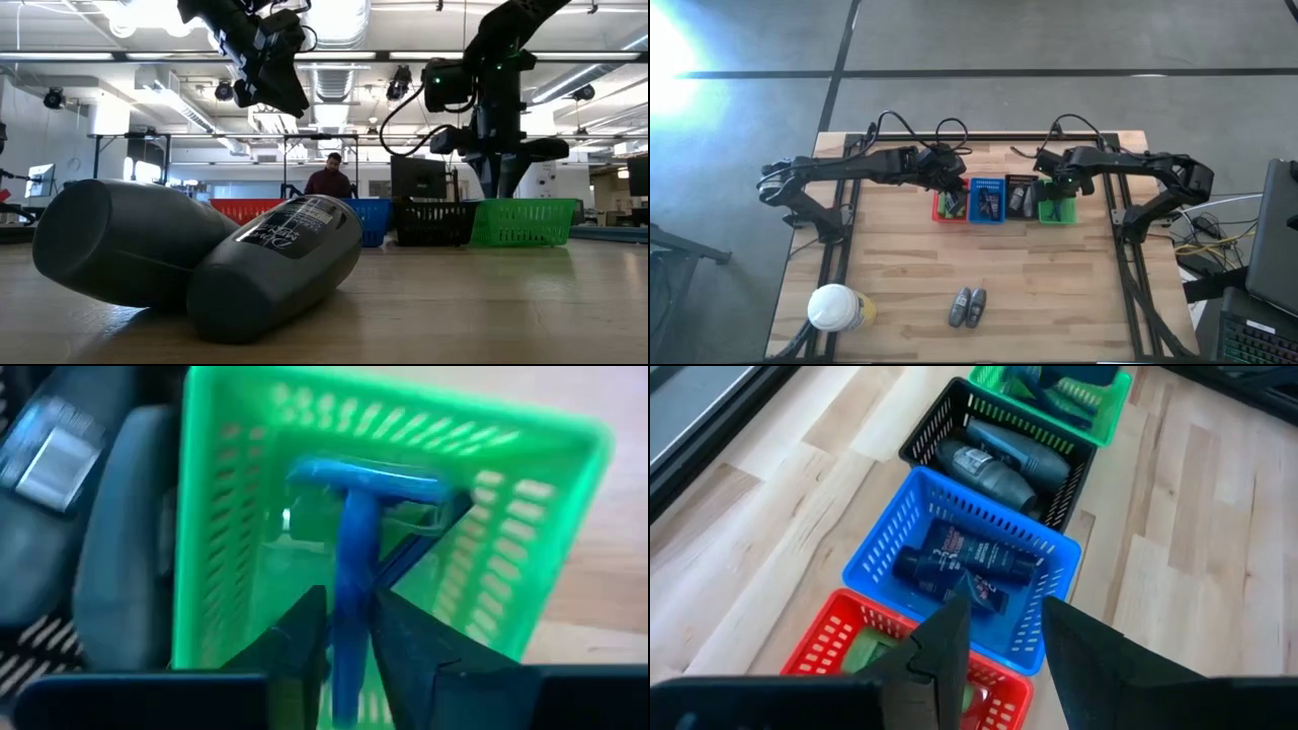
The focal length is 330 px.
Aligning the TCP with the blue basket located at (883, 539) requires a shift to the left.
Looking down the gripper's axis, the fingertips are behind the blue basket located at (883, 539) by 14.8 cm.
